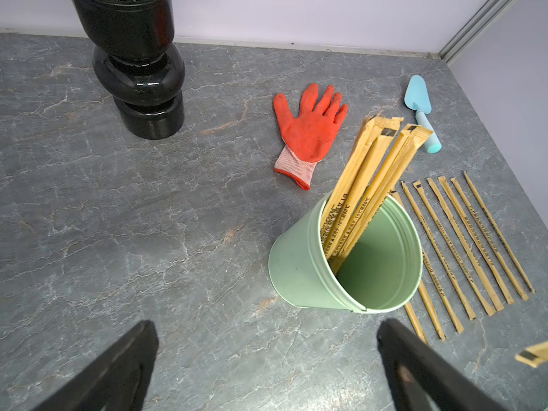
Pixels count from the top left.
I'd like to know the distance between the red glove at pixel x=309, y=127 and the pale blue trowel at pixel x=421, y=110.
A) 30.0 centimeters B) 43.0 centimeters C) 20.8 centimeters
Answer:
A
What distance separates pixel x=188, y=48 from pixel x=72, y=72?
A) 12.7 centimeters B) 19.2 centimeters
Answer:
B
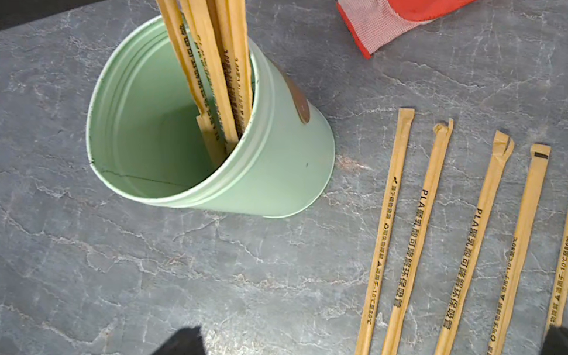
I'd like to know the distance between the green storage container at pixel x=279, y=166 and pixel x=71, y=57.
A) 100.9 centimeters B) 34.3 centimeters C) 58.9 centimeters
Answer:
B
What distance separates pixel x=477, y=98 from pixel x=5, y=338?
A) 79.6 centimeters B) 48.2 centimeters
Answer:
B
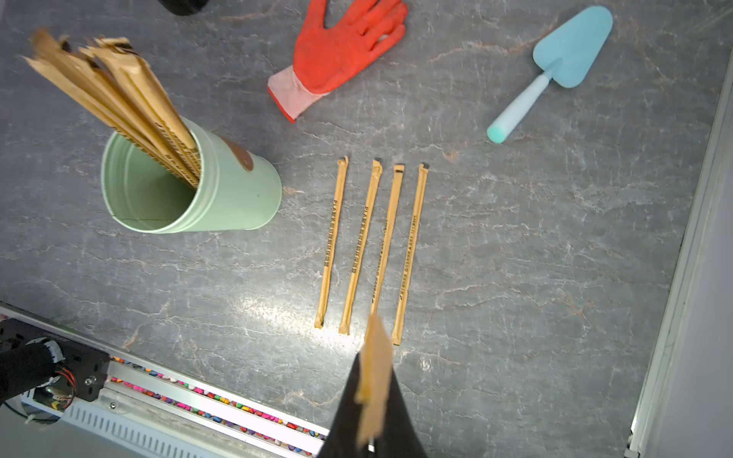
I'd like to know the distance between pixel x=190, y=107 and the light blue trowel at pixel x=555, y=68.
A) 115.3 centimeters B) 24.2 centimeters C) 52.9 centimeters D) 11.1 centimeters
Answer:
C
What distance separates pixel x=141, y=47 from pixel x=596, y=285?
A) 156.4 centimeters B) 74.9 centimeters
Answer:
B
